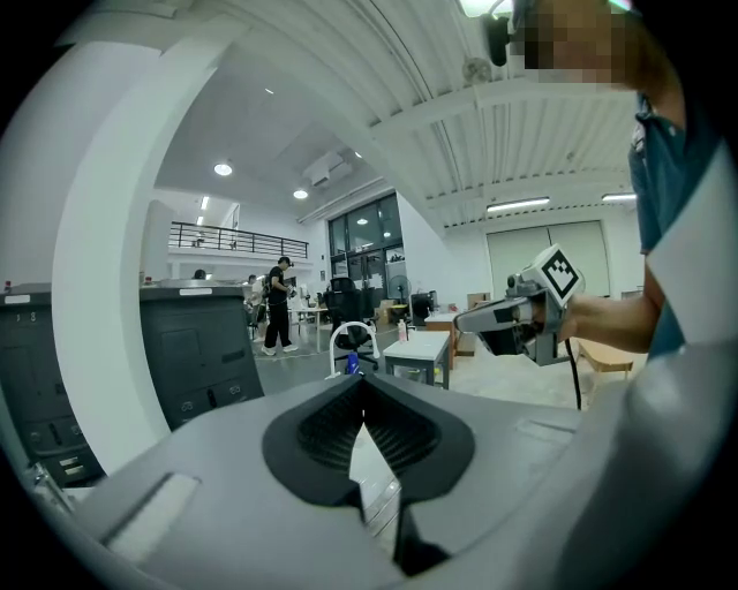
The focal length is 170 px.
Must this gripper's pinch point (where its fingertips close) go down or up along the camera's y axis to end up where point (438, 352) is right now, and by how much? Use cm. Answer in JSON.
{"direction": "down", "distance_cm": 39.0}

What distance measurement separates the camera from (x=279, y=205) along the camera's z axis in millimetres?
5973

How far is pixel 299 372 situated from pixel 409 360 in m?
1.579

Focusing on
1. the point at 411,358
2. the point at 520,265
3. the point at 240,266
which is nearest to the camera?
the point at 411,358

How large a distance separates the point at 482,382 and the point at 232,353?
2.580m

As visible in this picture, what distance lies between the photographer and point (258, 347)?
3.185 metres

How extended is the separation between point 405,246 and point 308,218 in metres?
4.342

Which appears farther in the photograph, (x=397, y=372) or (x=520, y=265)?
(x=520, y=265)

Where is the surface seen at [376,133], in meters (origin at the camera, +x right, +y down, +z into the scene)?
(0.116, -1.626, 1.398)

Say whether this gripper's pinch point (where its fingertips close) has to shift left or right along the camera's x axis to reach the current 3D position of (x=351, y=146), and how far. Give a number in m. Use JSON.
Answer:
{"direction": "left", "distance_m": 0.143}

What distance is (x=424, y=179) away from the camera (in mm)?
2317

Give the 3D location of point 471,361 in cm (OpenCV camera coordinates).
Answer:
(175.1, 114.2, 250.8)

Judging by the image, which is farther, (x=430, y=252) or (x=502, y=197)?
(x=430, y=252)

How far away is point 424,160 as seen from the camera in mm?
1886

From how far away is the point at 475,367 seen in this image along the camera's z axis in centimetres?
228.4

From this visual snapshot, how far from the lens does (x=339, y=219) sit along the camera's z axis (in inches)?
263.11

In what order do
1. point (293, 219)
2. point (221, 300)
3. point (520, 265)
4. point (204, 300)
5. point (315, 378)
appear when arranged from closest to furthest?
1. point (204, 300)
2. point (221, 300)
3. point (315, 378)
4. point (520, 265)
5. point (293, 219)

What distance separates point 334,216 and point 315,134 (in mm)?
3419

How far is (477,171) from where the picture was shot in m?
2.030

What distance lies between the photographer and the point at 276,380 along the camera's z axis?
1871 mm

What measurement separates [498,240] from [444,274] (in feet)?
5.838

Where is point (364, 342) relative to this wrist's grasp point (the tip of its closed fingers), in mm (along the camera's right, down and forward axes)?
(-10, 549, 1915)

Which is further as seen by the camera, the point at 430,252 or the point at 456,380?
the point at 430,252

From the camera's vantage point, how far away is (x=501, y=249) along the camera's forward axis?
12.685ft

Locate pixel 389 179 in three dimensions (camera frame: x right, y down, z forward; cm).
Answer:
(30.6, -144.6, 197.4)

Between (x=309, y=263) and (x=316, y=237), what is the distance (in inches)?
44.67

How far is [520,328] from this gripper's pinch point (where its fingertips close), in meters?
0.259
